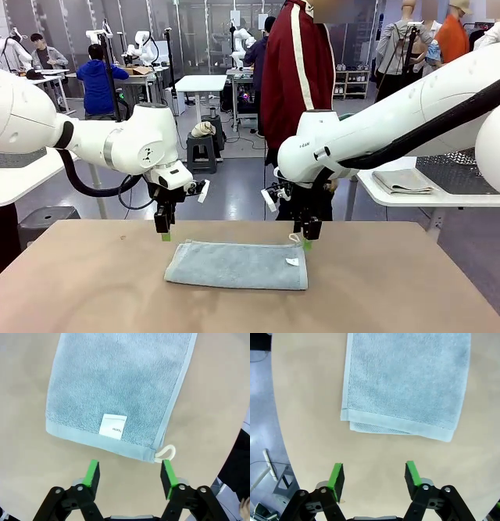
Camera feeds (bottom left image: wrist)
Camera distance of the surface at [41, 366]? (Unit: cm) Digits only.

16.5

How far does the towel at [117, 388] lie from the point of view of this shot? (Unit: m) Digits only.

0.177

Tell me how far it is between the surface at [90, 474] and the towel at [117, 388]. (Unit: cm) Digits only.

11.2

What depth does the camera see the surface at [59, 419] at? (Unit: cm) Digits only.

19.0

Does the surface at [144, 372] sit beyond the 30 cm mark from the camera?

Nope

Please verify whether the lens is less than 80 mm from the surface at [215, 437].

Nope

